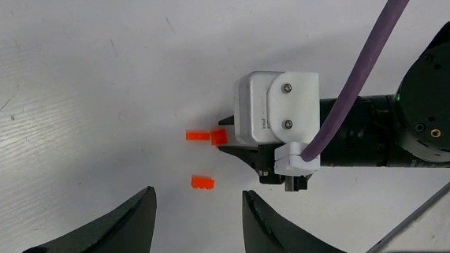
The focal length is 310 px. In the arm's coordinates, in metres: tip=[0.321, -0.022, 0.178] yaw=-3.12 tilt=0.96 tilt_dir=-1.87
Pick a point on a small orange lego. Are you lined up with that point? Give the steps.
Small orange lego: pixel (199, 182)
Going straight down, the gripper lands at: (134, 177)
Offset right in the picture ≈ 0.070 m
Offset up in the picture ≈ -0.006 m
Picture right, in the arm's axes = (cos(yaw), sin(yaw)) = (cos(-3.12), sin(-3.12)) = (-1.000, -0.022)
Picture up, in the arm's axes = (-sin(yaw), cos(yaw)) = (0.022, -1.000)
Move = offset right * picture right + offset up * picture up = 0.070 * (-1.000, -0.022) + (-0.006) * (0.022, -1.000) = (-0.070, 0.004) m
Target = tip + move = (0.321, -0.022) + (-0.070, 0.004) = (0.251, -0.018) m
Length of the move = sqrt((-0.070)^2 + 0.004^2) = 0.070 m
Lined up (within 0.02 m)? 0.070 >= 0.02, so no
